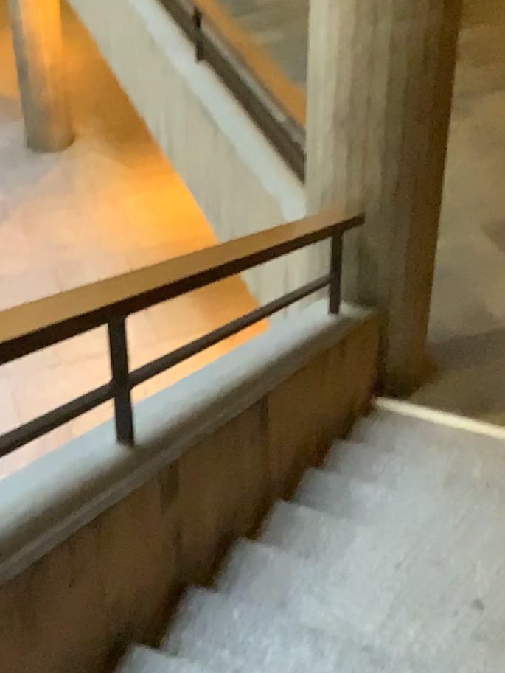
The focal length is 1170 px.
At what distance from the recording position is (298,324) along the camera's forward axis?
3.87 m

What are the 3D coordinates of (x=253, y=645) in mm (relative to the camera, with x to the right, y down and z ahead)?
(1, 723, 2813)

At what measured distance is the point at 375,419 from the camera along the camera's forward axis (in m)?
4.75

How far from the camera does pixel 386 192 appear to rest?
4.42 metres

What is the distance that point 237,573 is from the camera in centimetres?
316

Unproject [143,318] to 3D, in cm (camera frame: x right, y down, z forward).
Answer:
(-26, -4, 275)

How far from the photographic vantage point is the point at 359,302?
4.55 m

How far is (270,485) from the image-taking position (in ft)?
11.9

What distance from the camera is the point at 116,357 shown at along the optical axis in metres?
2.61

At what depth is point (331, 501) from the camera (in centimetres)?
380

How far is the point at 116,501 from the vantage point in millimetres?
2502

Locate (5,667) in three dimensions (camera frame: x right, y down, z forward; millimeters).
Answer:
(-450, 601, 2143)
